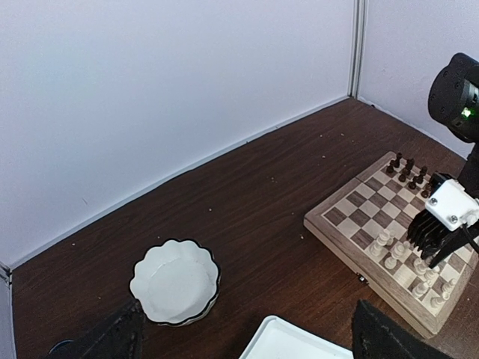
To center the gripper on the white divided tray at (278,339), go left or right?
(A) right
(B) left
A
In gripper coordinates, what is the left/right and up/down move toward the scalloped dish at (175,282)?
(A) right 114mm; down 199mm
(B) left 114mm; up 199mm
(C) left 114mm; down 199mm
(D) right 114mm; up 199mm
C
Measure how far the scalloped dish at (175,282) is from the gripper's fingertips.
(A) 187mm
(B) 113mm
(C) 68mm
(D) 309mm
D
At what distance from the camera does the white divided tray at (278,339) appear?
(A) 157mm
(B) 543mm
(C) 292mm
C
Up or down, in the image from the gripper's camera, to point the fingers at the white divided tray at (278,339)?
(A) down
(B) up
A
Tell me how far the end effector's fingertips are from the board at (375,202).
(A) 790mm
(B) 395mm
B
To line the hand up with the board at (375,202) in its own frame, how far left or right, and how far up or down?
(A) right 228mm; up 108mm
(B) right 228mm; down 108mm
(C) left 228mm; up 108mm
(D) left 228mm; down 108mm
B
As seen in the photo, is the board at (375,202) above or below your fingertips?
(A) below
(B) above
B
